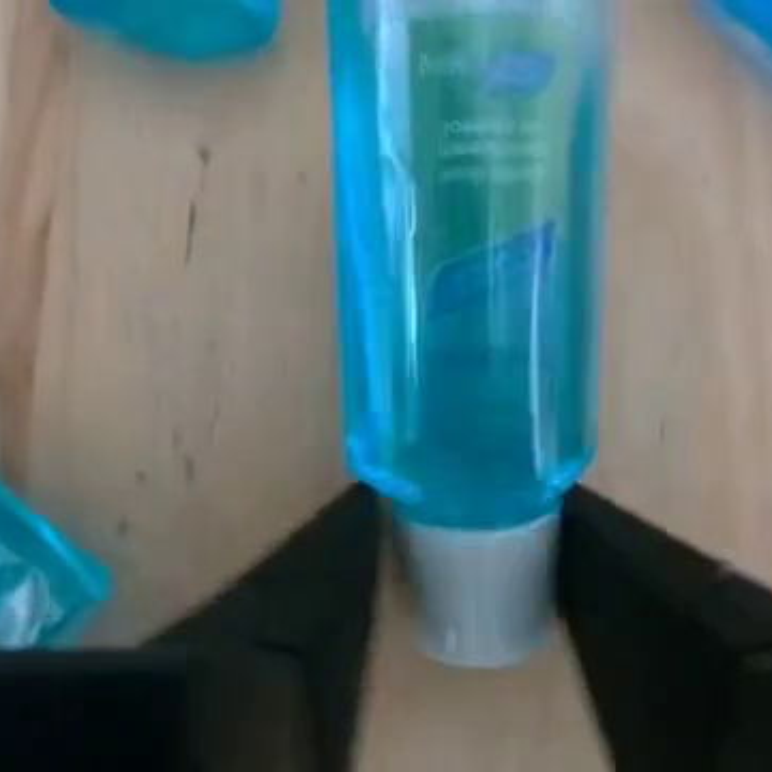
Please say distance from gripper finger tip until the white cap at (481, 569).
Answer: 1.8 cm
What's the depth of the blue bottle at (466, 76) in this frame?
Answer: 8.1 cm
up or down, gripper frame, gripper line to the blue bottle at (466, 76), how far
Answer: up 6.2 cm
